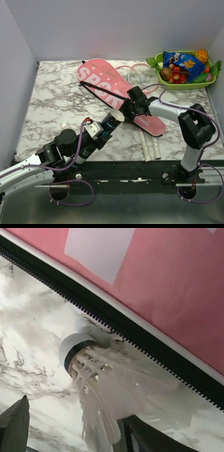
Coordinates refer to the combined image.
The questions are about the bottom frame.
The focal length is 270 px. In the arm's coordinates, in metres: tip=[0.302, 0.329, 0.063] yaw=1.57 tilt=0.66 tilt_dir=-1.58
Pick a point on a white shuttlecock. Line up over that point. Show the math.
White shuttlecock: pixel (99, 382)
Spot straight below the gripper: (97, 375)
Gap right in the image ≈ 0.011 m
Gap up in the image ≈ 0.018 m (measured parallel to the ground, though from here the point appears below the landing spot)
Image right, in the arm's axes = (cos(yaw), sin(yaw)) = (cos(1.57), sin(1.57)) = (0.001, 1.000)
Image up, in the arm's axes = (-sin(yaw), cos(yaw)) = (-1.000, 0.001)
Move = gap right * image right + gap up * image up = 0.011 * (0.001, 1.000) + 0.018 * (-1.000, 0.001) = (-0.018, 0.011) m
New position = tip + move = (0.302, 0.329) + (-0.018, 0.011) = (0.284, 0.340) m
Distance to move = sqrt((-0.018)^2 + 0.011^2) = 0.021 m
Lined up before the move (within 0.02 m)? 0.021 >= 0.02, so no
